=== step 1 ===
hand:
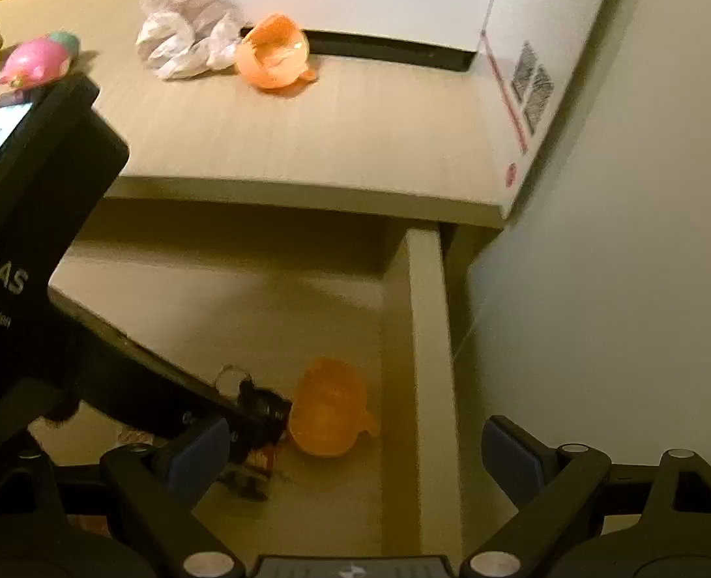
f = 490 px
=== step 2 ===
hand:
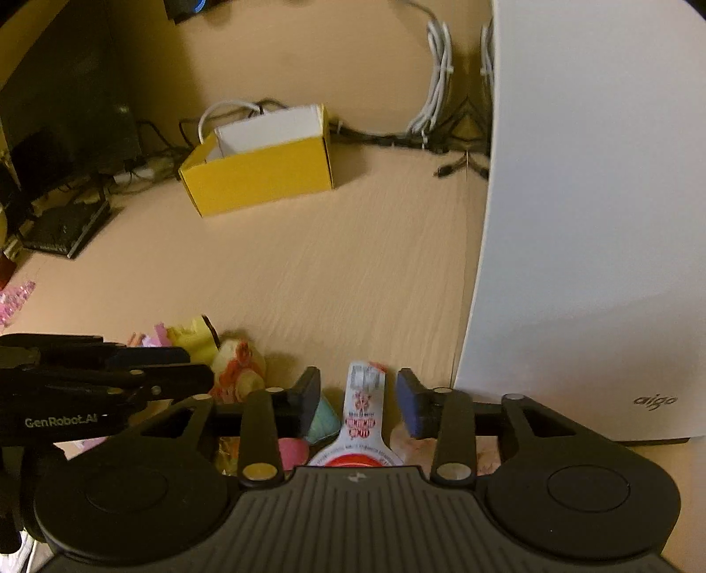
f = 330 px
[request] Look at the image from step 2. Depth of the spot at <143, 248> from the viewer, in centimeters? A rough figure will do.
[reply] 39 cm
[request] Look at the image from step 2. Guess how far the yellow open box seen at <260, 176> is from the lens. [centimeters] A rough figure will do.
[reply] 37 cm
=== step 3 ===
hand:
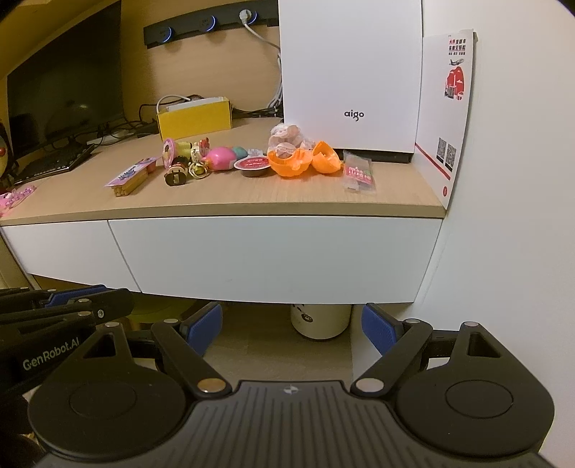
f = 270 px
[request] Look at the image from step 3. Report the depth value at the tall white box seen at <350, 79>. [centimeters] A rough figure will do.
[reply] 33 cm
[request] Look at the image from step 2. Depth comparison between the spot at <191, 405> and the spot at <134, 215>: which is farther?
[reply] the spot at <134, 215>
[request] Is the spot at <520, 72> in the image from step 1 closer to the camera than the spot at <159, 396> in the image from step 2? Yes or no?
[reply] no
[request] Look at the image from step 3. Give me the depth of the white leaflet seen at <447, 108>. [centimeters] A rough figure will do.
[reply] 24 cm
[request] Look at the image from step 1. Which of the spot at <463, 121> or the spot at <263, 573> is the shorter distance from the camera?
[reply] the spot at <263, 573>
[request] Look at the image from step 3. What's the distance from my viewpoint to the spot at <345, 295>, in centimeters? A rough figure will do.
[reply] 39 cm
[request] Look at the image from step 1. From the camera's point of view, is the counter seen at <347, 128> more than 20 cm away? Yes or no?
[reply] yes
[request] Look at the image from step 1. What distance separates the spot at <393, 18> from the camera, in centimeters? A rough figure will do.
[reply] 29 cm
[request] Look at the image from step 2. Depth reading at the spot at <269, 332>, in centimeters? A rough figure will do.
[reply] 26 cm
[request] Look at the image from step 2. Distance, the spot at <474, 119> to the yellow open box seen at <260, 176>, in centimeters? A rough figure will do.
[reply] 30 cm
